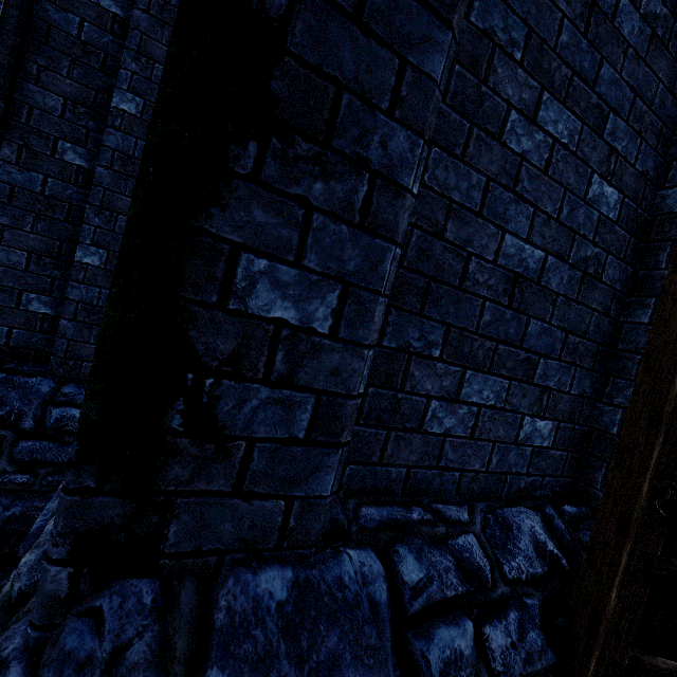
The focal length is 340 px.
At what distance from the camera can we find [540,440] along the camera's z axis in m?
2.15

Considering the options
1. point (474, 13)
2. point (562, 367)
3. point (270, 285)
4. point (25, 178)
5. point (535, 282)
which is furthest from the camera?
point (25, 178)

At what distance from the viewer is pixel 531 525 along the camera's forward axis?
1898mm

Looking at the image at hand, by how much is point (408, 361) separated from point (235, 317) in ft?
3.03

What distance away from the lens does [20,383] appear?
3.12 metres

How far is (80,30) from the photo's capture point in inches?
126

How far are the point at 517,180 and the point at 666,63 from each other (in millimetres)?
1527

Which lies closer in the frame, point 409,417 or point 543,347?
point 409,417

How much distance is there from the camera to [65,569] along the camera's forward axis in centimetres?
90

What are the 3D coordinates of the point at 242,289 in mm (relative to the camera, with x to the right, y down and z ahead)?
(-279, -143, 985)

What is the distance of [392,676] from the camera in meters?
1.11

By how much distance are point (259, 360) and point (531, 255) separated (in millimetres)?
1649

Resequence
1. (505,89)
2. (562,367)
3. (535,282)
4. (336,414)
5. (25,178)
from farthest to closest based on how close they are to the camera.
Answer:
(25,178)
(562,367)
(535,282)
(505,89)
(336,414)

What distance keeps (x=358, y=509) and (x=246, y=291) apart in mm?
1097

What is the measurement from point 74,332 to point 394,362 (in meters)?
3.29

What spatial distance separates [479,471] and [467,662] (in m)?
0.88

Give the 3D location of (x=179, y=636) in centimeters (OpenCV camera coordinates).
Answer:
(-42, 79, 90)

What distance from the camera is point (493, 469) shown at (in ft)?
6.56

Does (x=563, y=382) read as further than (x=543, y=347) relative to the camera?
Yes

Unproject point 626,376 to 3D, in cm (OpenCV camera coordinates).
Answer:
(189, 25, 222)

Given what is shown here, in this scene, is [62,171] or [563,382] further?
[62,171]

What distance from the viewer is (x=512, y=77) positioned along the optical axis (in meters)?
1.65

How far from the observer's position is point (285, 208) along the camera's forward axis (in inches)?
39.5
